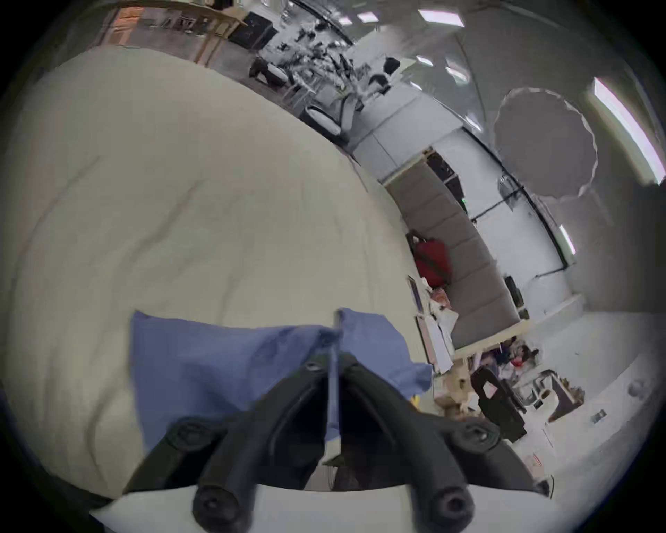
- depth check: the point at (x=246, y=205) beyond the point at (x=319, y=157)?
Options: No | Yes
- No
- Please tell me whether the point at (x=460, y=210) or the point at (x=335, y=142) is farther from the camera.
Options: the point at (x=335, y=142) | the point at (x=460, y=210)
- the point at (x=335, y=142)
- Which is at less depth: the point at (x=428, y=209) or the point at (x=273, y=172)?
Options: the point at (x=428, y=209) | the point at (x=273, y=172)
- the point at (x=273, y=172)
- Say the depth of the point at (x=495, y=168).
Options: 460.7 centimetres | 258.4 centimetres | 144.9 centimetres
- 460.7 centimetres
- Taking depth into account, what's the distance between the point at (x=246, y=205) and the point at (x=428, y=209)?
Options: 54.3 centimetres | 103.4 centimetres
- 103.4 centimetres
